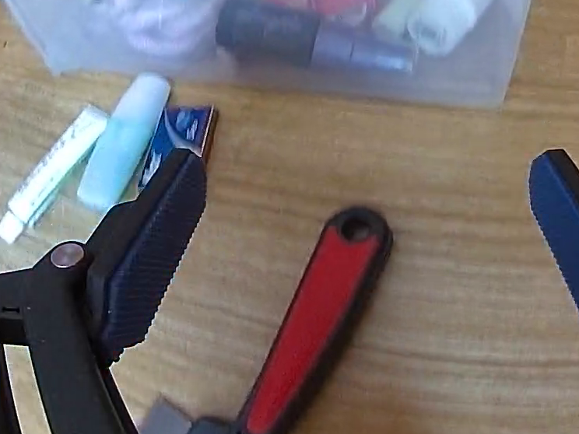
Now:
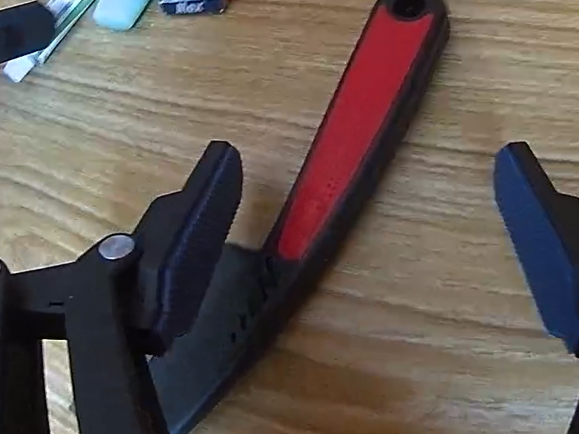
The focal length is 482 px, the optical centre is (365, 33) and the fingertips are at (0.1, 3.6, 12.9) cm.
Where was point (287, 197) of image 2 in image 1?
[254, 382]
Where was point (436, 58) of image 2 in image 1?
[379, 274]
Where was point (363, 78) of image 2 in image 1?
[316, 289]
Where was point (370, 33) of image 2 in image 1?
[322, 250]
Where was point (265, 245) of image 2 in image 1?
[237, 419]
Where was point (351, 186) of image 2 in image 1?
[307, 376]
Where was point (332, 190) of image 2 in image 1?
[291, 379]
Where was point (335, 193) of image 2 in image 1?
[294, 381]
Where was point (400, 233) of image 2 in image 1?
[347, 414]
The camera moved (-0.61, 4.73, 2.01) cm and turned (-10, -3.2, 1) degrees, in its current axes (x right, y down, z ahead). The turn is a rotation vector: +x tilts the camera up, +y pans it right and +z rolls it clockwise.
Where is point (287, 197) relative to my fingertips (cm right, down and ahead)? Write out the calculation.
In image 1: (254, 382)
Lens distortion: too large to triangulate
Depth ≈ 11.6 cm
Right of the camera ≈ -2.0 cm
Down from the camera ≈ 4.2 cm
From the fingertips = (right, down, depth) - fingertips = (-2.0, 4.2, 11.6) - (0.1, 3.6, 12.9) = (-2.1, 0.6, -1.3) cm
Would the fingertips close on that exact spot? maybe
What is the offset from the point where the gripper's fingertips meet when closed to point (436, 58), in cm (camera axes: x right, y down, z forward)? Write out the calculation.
In image 1: (379, 274)
Lens distortion: too large to triangulate
Depth ≈ 13.9 cm
Right of the camera = (x - centre x) * depth / focal length = (436 - 365) * 13.9 / 482 = 2.0 cm
Down from the camera = (y - centre y) * depth / focal length = (58 - 33) * 13.9 / 482 = 0.7 cm
From the fingertips = (right, down, depth) - fingertips = (2.0, 0.7, 13.9) - (0.1, 3.6, 12.9) = (1.9, -2.9, 1.0) cm
Would the fingertips close on that exact spot? no
